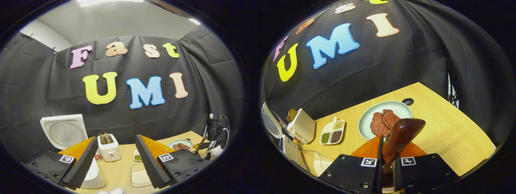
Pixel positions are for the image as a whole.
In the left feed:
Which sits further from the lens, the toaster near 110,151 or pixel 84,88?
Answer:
Pixel 84,88
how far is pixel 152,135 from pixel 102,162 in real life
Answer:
575 millimetres
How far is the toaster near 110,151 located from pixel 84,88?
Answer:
702 millimetres
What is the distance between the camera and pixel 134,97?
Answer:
831 millimetres
